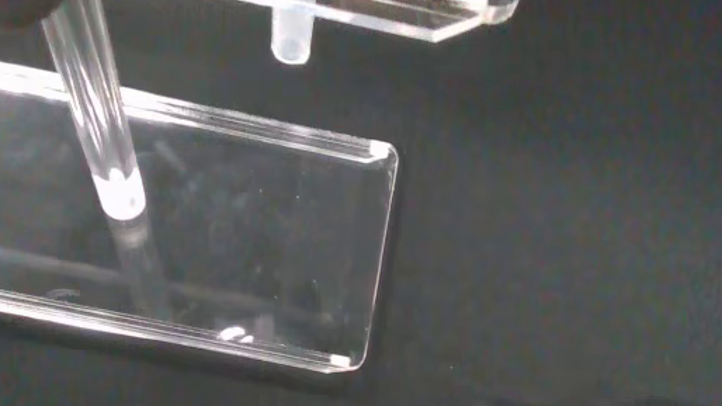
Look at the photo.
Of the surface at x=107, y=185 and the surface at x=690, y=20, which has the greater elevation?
surface at x=107, y=185

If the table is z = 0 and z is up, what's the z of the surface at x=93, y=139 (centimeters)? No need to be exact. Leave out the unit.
6

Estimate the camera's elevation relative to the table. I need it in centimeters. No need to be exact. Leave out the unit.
30

